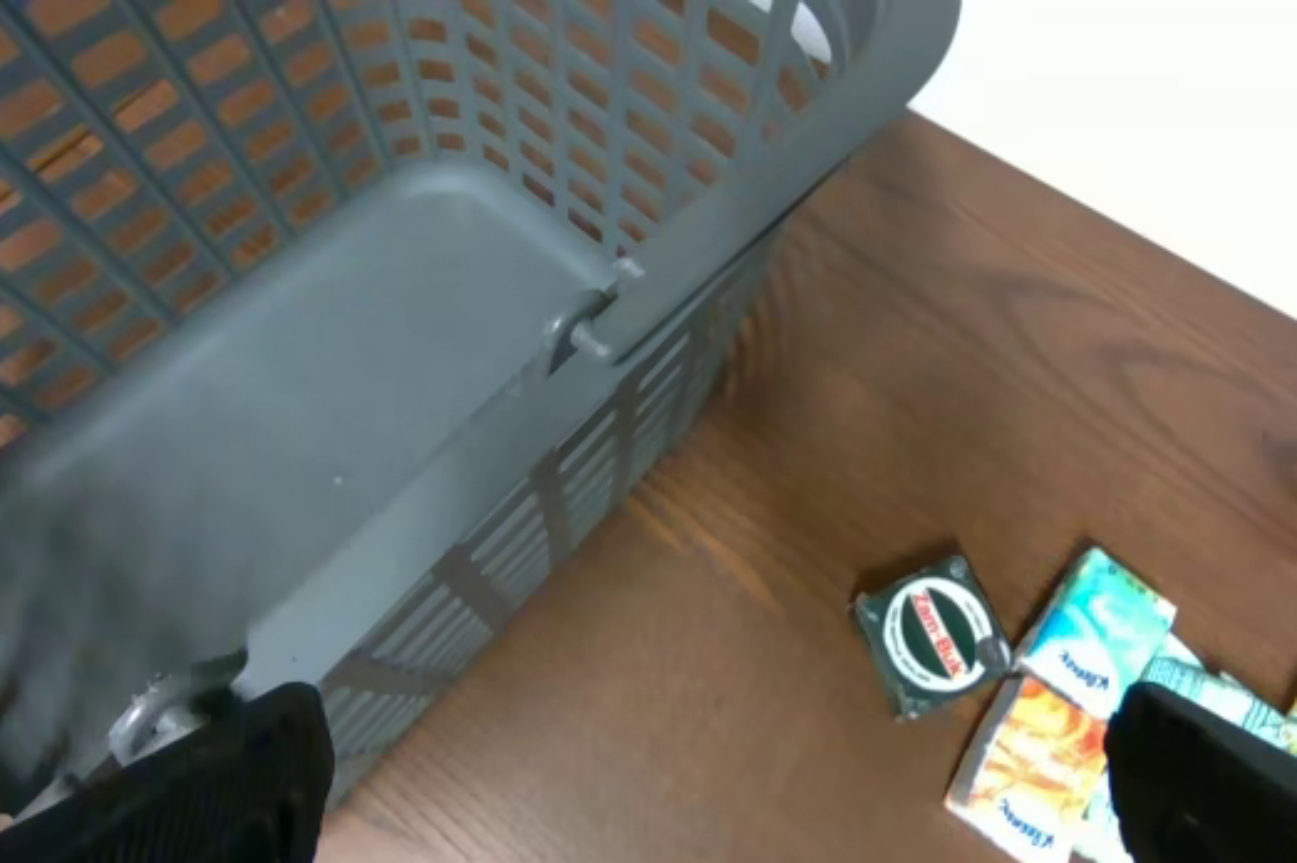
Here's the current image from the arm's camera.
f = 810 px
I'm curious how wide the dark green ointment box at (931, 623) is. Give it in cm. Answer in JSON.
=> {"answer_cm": 6.5}
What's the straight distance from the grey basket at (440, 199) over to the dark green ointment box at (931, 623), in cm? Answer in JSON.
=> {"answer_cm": 36.1}
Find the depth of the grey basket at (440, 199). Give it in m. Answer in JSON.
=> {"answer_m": 0.468}
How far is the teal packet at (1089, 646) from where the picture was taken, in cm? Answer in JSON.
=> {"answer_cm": 39.7}
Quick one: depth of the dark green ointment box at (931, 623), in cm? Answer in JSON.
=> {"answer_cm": 40.1}
